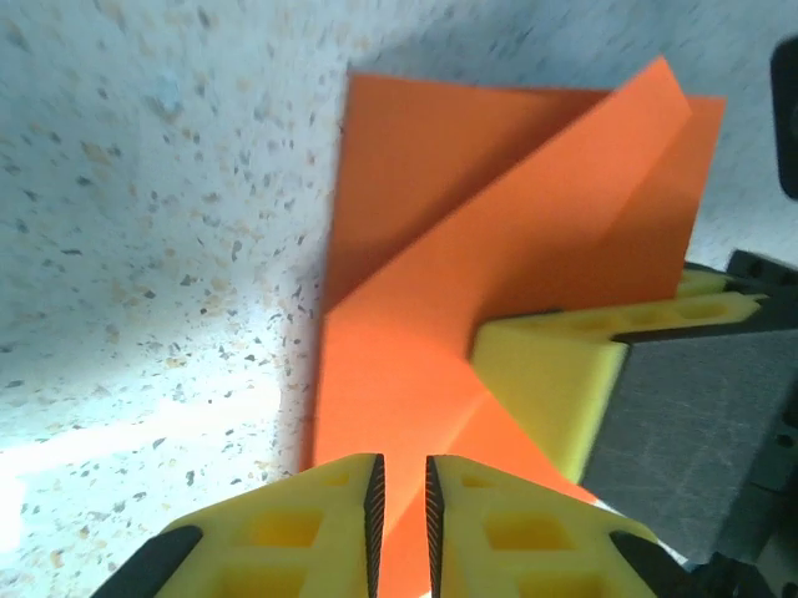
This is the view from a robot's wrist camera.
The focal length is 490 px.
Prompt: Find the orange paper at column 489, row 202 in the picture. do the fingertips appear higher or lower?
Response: Lower

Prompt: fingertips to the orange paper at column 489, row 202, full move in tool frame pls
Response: 2.0 cm to the right, 4.0 cm up, 5.0 cm forward

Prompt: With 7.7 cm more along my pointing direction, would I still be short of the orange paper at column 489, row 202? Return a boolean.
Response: False

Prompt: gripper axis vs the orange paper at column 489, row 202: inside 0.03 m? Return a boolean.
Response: False

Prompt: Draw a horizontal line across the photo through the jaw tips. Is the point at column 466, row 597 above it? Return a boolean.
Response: False

